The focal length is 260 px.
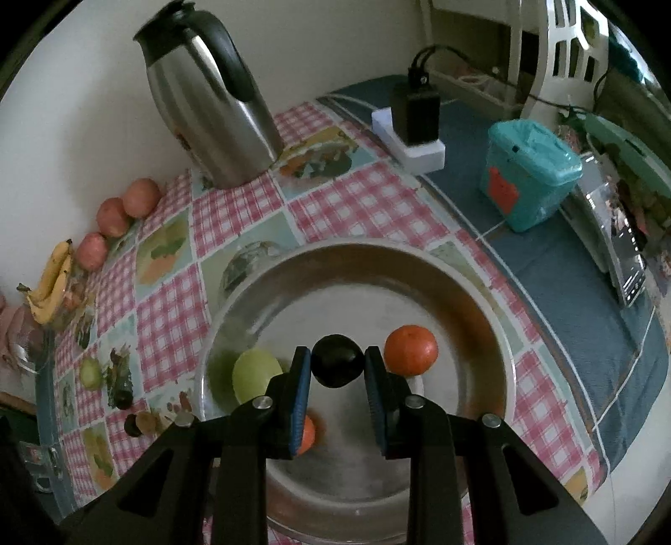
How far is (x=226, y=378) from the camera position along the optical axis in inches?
7.64

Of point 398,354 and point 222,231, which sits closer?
point 398,354

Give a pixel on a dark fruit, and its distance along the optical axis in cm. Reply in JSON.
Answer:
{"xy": [338, 361], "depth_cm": 11.8}

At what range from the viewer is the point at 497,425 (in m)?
0.064

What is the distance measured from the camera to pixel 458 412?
0.155 meters

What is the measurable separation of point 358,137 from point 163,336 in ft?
1.137

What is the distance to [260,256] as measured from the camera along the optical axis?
0.254m

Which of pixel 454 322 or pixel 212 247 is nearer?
pixel 454 322

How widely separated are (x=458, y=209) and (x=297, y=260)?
164 millimetres

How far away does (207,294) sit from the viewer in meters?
0.251

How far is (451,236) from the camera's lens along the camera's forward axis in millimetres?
216

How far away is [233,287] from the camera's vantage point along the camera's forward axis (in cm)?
24.6

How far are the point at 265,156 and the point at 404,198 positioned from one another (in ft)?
0.634

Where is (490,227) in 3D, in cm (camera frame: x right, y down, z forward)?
(15.1, -5.9, 21.1)

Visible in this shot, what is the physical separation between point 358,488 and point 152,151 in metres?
0.558

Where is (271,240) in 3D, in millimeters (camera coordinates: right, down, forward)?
(-66, -49, 258)

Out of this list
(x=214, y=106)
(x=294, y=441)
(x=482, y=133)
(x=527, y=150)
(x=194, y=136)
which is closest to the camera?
(x=294, y=441)

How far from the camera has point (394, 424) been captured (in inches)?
2.95
